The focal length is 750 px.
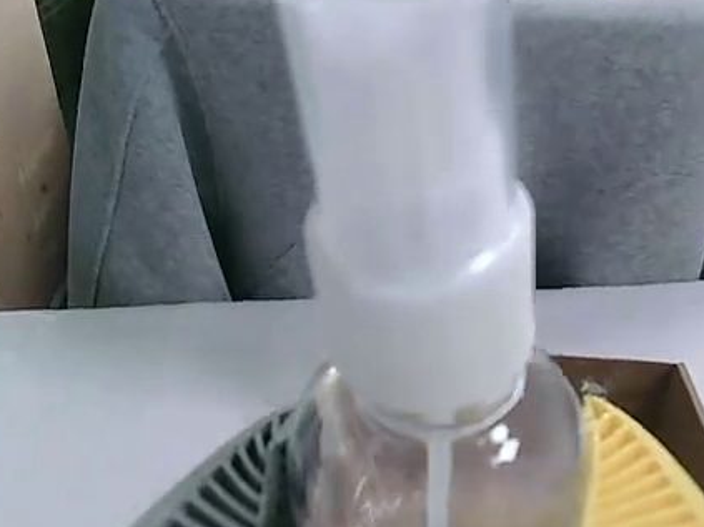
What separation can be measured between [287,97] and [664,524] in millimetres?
354

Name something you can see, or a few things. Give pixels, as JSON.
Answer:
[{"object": "capped bottle", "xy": [411, 253]}]

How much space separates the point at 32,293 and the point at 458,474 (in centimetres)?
111.0

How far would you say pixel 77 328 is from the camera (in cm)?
44.9

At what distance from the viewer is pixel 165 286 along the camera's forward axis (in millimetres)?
471

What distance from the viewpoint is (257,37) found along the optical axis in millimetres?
402

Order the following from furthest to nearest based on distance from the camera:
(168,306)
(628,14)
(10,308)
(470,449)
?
(10,308), (168,306), (628,14), (470,449)

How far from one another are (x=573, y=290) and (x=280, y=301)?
188 millimetres

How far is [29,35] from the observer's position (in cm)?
111.2

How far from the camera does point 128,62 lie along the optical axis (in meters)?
0.422

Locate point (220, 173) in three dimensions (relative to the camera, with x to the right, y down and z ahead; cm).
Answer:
(-7.7, -5.3, 45.0)

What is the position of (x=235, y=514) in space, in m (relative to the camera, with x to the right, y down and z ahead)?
(-0.015, 0.032, 0.097)

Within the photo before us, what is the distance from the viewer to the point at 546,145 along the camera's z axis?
42.3cm

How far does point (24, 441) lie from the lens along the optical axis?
374 mm

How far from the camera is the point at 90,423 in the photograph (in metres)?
0.383

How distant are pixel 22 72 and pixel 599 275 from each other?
3.003ft

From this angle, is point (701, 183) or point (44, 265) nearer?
point (701, 183)

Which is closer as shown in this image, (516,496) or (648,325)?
(516,496)
